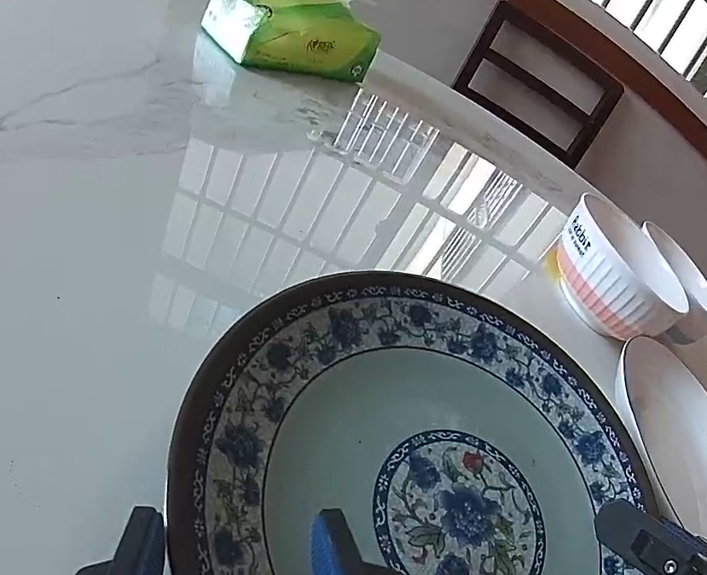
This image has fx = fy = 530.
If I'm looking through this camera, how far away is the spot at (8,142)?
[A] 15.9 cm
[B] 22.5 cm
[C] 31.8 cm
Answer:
[B]
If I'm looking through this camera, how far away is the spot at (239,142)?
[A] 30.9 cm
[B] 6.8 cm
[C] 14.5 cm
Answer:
[A]
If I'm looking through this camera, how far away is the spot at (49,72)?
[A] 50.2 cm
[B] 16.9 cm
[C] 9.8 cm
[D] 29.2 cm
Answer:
[D]
